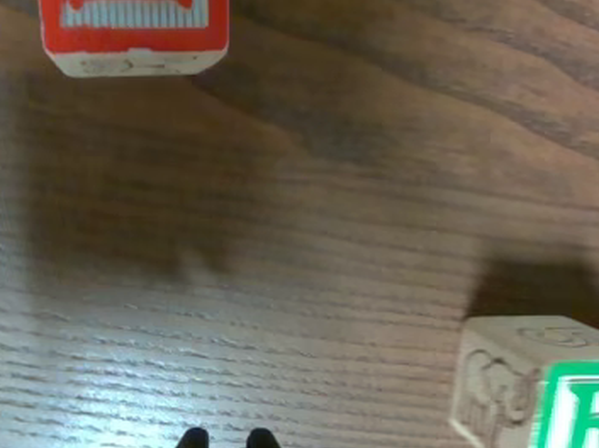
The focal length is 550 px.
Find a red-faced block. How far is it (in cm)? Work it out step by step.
Pixel: (134, 11)
Edge pixels: (43, 17), (228, 17)
Size in the image = 228 - 43 = 185 px
Physical size ≈ 2.8 cm
Distance = focal length * physical size / size in the image = 550 * 2.8 / 185 = 8.3 cm
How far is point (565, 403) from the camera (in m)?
0.11
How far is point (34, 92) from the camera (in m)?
0.11
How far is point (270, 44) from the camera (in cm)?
11.7
